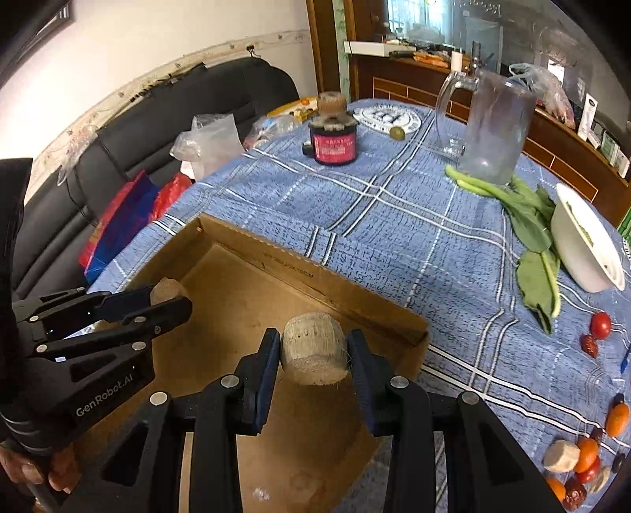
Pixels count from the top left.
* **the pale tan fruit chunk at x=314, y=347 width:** 3.1 cm
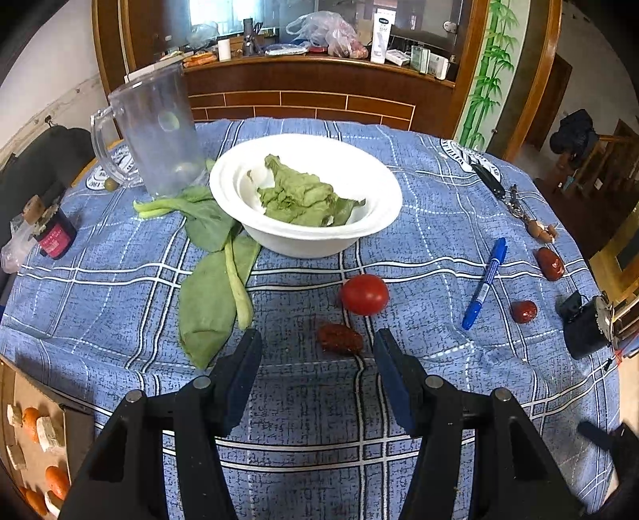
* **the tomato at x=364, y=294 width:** 3.5 cm
